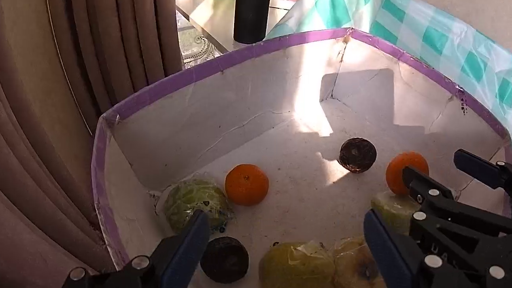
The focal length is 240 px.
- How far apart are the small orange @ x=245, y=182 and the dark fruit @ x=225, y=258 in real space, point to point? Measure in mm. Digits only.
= 72
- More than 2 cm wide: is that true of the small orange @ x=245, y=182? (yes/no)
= Yes.
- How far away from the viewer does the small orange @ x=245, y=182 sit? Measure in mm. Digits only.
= 216
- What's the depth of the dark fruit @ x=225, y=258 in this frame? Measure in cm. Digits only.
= 17.1
